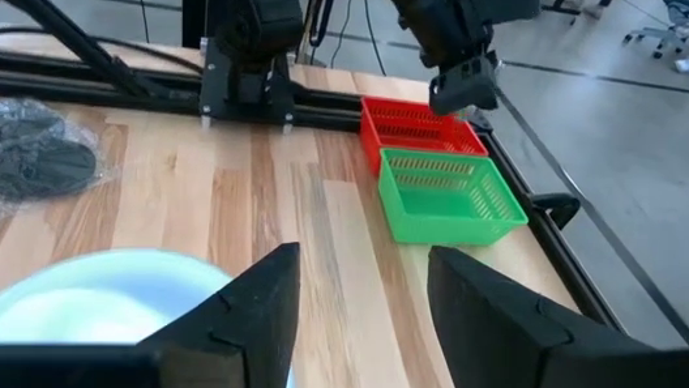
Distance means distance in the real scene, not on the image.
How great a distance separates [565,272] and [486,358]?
0.493 meters

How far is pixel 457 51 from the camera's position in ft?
1.265

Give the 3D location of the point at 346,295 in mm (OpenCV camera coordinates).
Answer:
(1, 99, 417)

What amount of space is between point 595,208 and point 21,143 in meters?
2.467

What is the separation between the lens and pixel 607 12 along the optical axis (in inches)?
205.59

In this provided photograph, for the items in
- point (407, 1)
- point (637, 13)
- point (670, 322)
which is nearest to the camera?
point (407, 1)

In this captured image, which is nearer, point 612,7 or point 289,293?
point 289,293

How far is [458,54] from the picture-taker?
0.386 m

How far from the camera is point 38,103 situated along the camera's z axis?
0.484 m

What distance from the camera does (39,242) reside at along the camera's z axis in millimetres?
370

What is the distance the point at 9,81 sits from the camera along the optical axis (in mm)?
487

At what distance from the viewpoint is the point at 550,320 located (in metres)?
0.068

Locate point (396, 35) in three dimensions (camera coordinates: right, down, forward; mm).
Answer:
(405, -1253, 3350)

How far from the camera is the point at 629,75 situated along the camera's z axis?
12.846ft

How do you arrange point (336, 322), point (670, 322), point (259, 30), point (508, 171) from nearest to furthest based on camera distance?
point (336, 322), point (259, 30), point (508, 171), point (670, 322)

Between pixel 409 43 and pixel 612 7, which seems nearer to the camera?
pixel 409 43

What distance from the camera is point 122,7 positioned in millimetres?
2563

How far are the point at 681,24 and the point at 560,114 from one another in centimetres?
244.8

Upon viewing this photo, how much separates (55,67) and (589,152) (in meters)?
2.866

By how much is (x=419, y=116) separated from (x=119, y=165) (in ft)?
1.332

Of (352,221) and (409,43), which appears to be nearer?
(352,221)

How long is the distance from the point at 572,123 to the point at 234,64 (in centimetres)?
294.4

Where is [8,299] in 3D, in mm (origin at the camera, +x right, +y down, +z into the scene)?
(-106, 33, 128)
